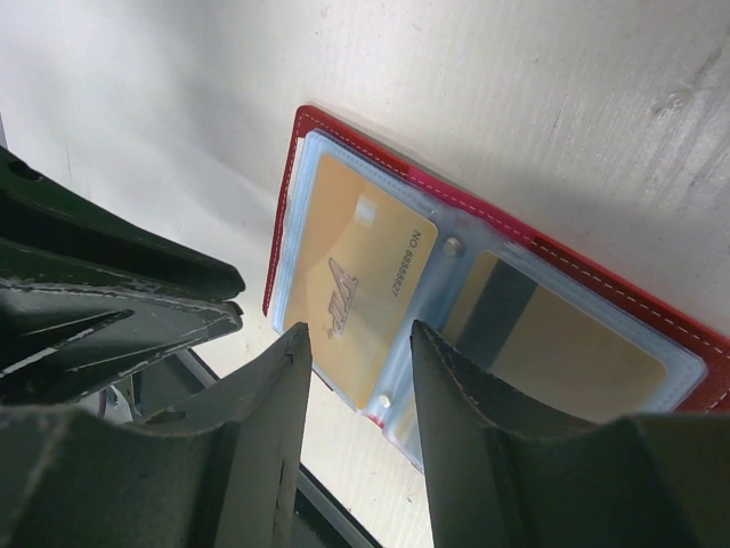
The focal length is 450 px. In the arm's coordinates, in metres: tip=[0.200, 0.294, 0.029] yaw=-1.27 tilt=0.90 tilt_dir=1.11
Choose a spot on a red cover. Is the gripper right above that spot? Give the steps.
Red cover: pixel (708, 399)
Where the gripper would land: (385, 322)
Gap right in the image ~ 0.092 m
Gap up in the image ~ 0.005 m (measured parallel to the ground, though from here the point appears below the landing spot)
Image right, in the arm's axes = (cos(yaw), sin(yaw)) = (cos(-1.27), sin(-1.27)) = (0.296, -0.955)
Image up, in the arm's axes = (-sin(yaw), cos(yaw)) = (0.955, 0.296)
Move = gap right * image right + gap up * image up = 0.092 * (0.296, -0.955) + 0.005 * (0.955, 0.296) = (0.032, -0.086) m
Goal = tip + move = (0.200, 0.294) + (0.032, -0.086) = (0.232, 0.208) m
Length of the move = sqrt(0.032**2 + (-0.086)**2) = 0.092 m
Lined up (within 0.02 m)? 0.092 >= 0.02, so no
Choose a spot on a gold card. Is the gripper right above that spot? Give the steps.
Gold card: pixel (366, 248)
Where the gripper would land: (385, 322)
Gap right in the image ~ -0.008 m
Gap up in the image ~ 0.025 m
Image right, in the arm's axes = (cos(yaw), sin(yaw)) = (cos(-1.27), sin(-1.27)) = (0.296, -0.955)
Image up, in the arm's axes = (-sin(yaw), cos(yaw)) = (0.955, 0.296)
Move = gap right * image right + gap up * image up = -0.008 * (0.296, -0.955) + 0.025 * (0.955, 0.296) = (0.022, 0.015) m
Goal = tip + move = (0.200, 0.294) + (0.022, 0.015) = (0.222, 0.309) m
Length of the move = sqrt(0.022**2 + 0.015**2) = 0.027 m
Lined up (within 0.02 m)? 0.027 >= 0.02, so no
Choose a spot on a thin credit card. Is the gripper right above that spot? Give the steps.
Thin credit card: pixel (522, 333)
Where the gripper would land: (385, 322)
Gap right in the image ~ 0.049 m
Gap up in the image ~ 0.009 m (measured parallel to the ground, though from here the point appears below the landing spot)
Image right, in the arm's axes = (cos(yaw), sin(yaw)) = (cos(-1.27), sin(-1.27)) = (0.296, -0.955)
Image up, in the arm's axes = (-sin(yaw), cos(yaw)) = (0.955, 0.296)
Move = gap right * image right + gap up * image up = 0.049 * (0.296, -0.955) + 0.009 * (0.955, 0.296) = (0.023, -0.044) m
Goal = tip + move = (0.200, 0.294) + (0.023, -0.044) = (0.223, 0.250) m
Length of the move = sqrt(0.023**2 + (-0.044)**2) = 0.050 m
Lined up (within 0.02 m)? 0.050 >= 0.02, so no
